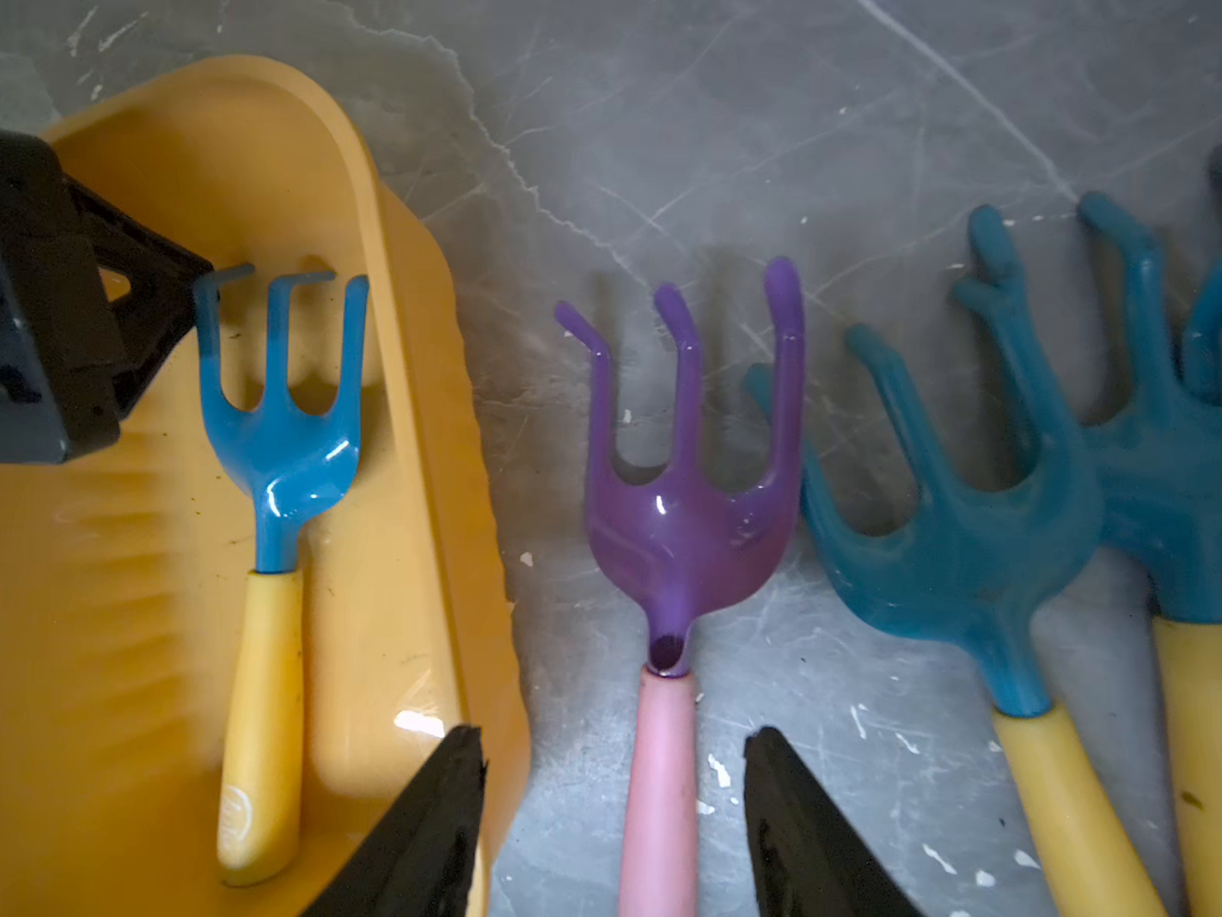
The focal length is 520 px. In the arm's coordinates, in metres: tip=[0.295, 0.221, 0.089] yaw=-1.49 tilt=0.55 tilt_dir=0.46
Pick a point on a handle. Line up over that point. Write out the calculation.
Handle: at (1100, 883)
Spot straight below the gripper: (653, 645)
Offset right in the image ≈ 0.117 m
Offset up in the image ≈ -0.049 m
Image right, in the arm's axes = (cos(yaw), sin(yaw)) = (cos(-1.49), sin(-1.49)) = (0.081, -0.997)
Image up, in the arm's axes = (-sin(yaw), cos(yaw)) = (0.997, 0.081)
Move = offset right × image right + offset up × image up = 0.117 × (0.081, -0.997) + (-0.049) × (0.997, 0.081) = (-0.039, -0.121) m
Target = tip + move = (0.295, 0.221) + (-0.039, -0.121) = (0.256, 0.100) m
Length of the move = √((-0.039)² + (-0.121)²) = 0.127 m
Lined up already (within 0.02 m)? 0.127 ≥ 0.02, so no
